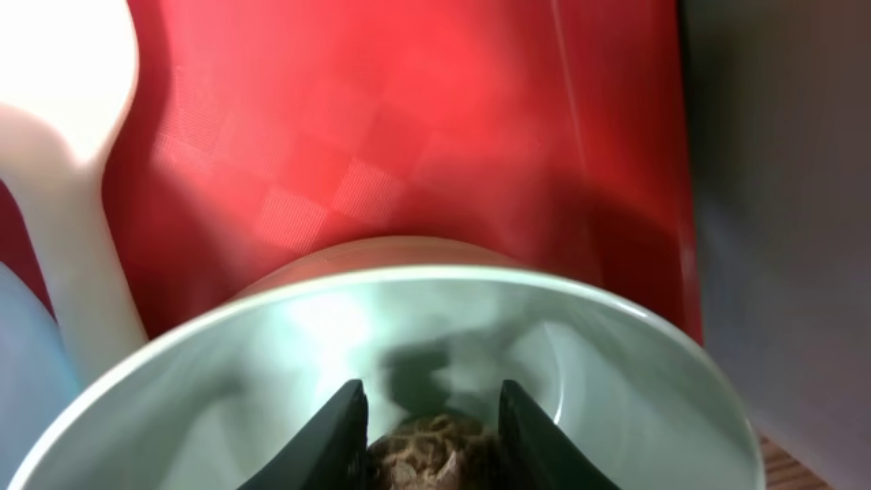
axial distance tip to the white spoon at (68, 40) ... 0.3 in.
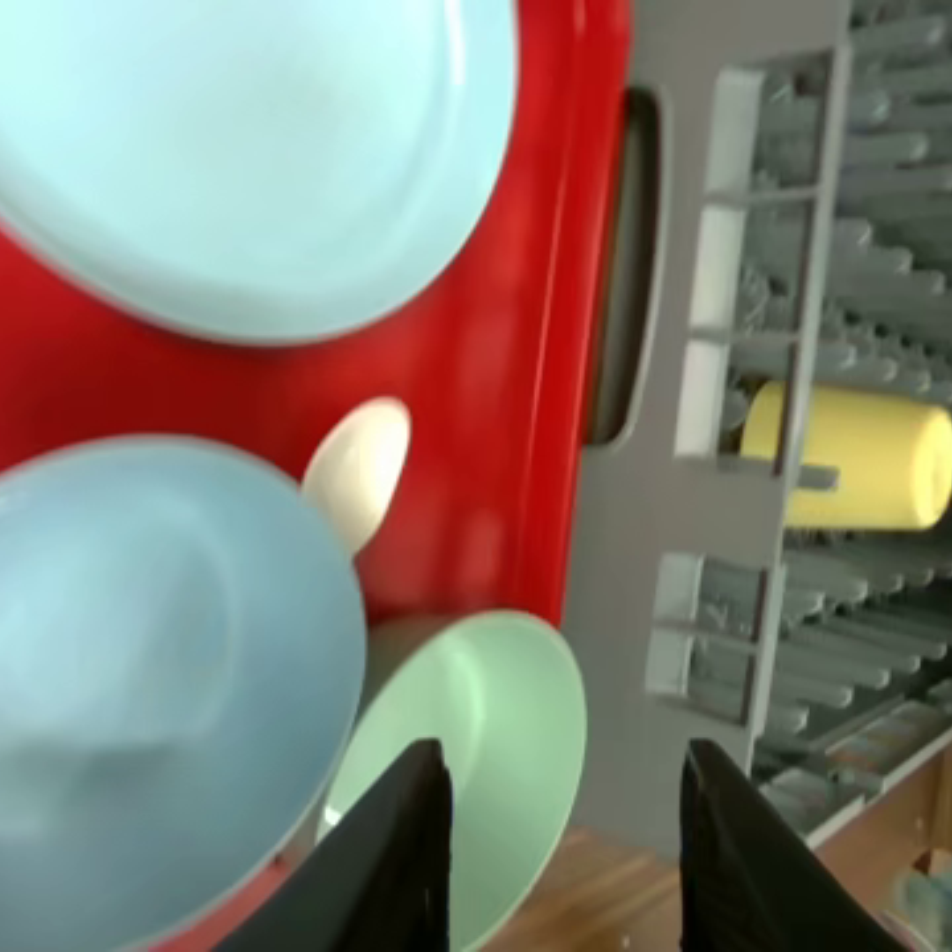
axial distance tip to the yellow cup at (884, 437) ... 10.9 in.
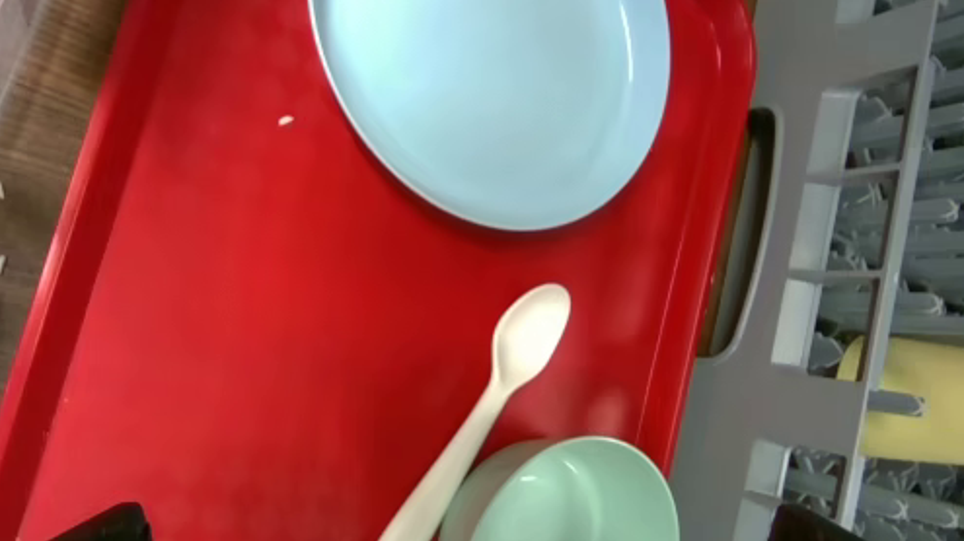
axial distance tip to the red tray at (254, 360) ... 5.8 in.
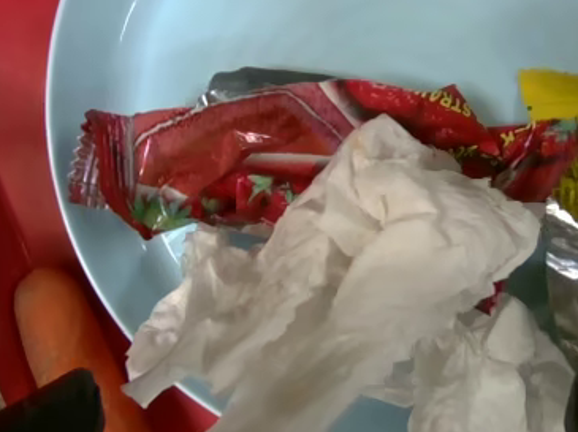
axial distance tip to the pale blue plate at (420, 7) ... 3.3 in.
